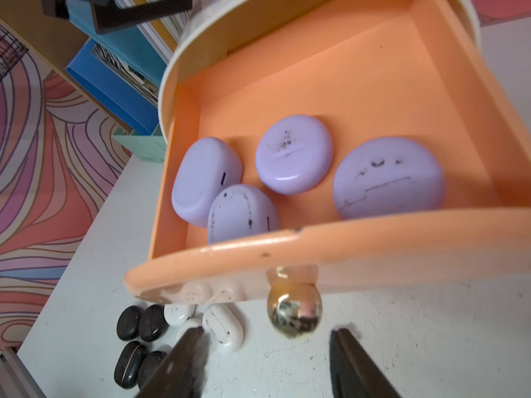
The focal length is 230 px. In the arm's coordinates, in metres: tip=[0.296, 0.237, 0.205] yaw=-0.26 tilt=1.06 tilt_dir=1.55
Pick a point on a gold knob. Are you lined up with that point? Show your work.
Gold knob: pixel (293, 314)
Where the gripper would land if it went straight down: (346, 355)
Gap right in the picture: about 0.012 m, ignoring height (the point only appears left of the landing spot because of the viewpoint)
Gap up in the picture: about 0.008 m
Picture right, in the arm's axes = (cos(yaw), sin(yaw)) = (cos(-0.26), sin(-0.26)) = (0.966, -0.257)
Picture up, in the arm's axes = (-sin(yaw), cos(yaw)) = (0.257, 0.966)
Move = gap right * picture right + gap up * picture up = 0.012 * (0.966, -0.257) + 0.008 * (0.257, 0.966) = (0.014, 0.005) m
New position = tip + move = (0.296, 0.237) + (0.014, 0.005) = (0.310, 0.242) m
Length of the move = sqrt(0.014^2 + 0.005^2) = 0.015 m
Lined up (within 0.02 m)? 0.015 < 0.02, so yes
